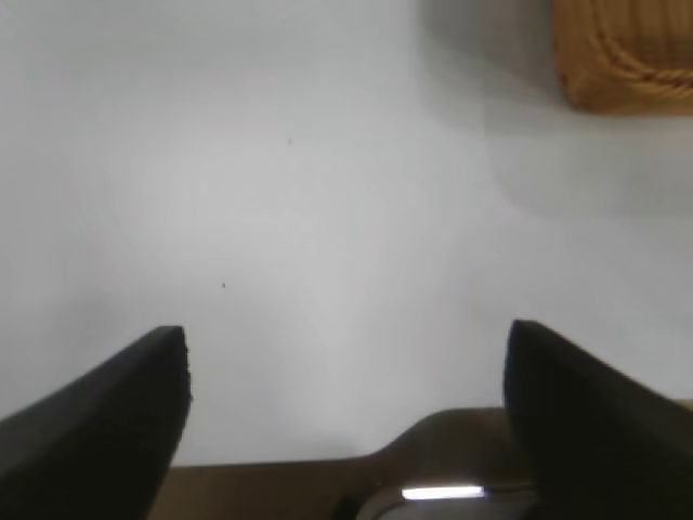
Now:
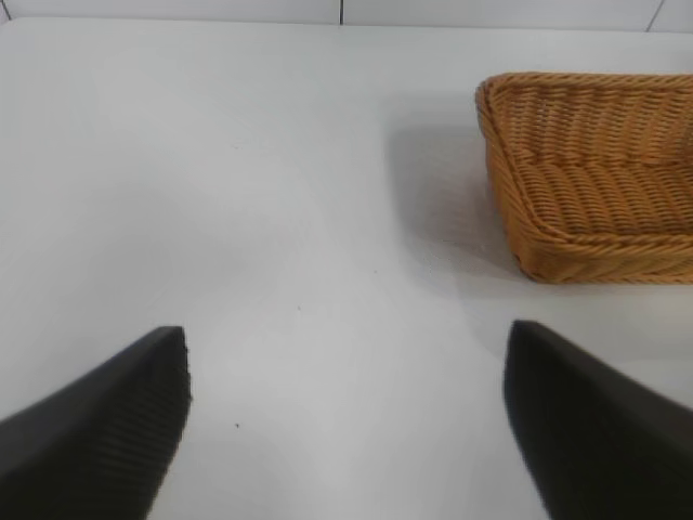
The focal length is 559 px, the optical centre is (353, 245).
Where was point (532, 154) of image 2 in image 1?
out of view
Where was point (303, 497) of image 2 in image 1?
[297, 358]
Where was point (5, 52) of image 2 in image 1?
out of view
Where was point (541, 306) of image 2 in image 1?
[583, 143]
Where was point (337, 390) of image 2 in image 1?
[335, 241]
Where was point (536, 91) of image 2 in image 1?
out of view
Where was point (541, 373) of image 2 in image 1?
on the gripper
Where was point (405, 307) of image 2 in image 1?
[419, 140]
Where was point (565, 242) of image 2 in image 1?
[640, 79]
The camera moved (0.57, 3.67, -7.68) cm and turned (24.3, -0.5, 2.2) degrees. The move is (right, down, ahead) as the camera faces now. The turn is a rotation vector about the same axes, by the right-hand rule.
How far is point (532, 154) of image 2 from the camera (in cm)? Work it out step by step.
Same point in image 1: out of view, so can't triangulate
Estimated depth ≈ 53.3 cm
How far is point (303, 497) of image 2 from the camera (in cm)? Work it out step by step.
Same point in image 1: (297, 358)
Lens distortion: small
Without the rotation = (297, 358) rotated by (-24.3, 0.5, -2.2) degrees = (301, 649)
Disparity in y = 649 - 497 = 152 px
Pixels from centre = 649 - 245 = 404 px
Depth = (focal length * move down - pixels from centre * move ahead) / disparity = (559 * 3.67 - 404 * (-7.68)) / 152 = (2051.53 - (-3102.72)) / 152 = 5154.25 / 152 = 33.9 cm
